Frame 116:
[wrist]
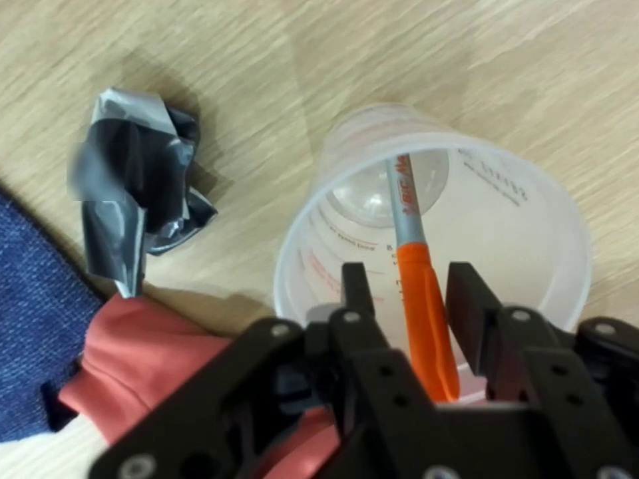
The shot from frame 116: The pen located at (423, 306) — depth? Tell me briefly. It's roughly 17.2 cm from the lens.
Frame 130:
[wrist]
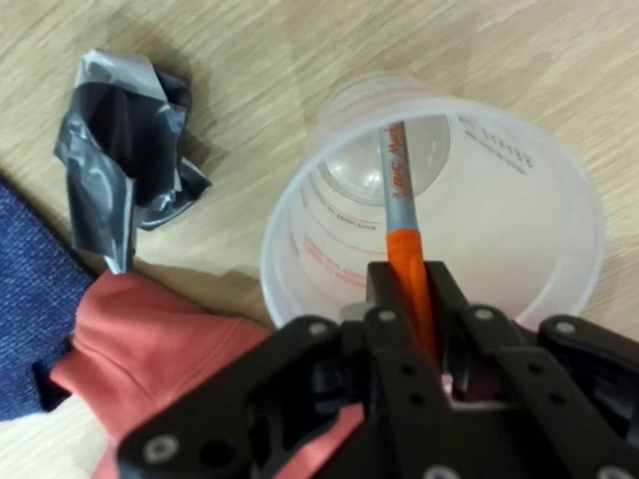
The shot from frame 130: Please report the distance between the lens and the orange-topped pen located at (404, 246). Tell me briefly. It's 16.3 cm away.
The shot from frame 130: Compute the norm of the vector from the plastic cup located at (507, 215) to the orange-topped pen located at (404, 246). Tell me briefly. Roughly 4.6 cm in a straight line.
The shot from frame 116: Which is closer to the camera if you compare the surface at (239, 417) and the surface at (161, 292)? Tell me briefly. That would be the surface at (239, 417).
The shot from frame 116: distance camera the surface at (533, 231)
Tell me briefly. About 16.6 cm.
